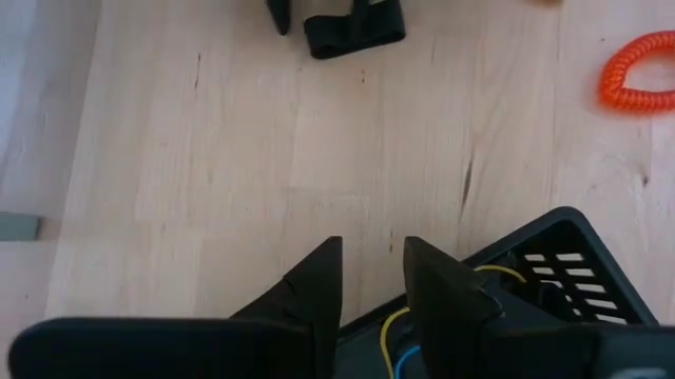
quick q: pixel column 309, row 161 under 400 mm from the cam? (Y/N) Y
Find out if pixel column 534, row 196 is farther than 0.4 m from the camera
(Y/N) N
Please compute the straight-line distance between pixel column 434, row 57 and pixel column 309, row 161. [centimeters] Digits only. 9.2
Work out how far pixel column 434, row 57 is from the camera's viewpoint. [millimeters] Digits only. 193
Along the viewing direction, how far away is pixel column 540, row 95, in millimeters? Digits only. 183
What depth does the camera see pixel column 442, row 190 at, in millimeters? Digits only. 184
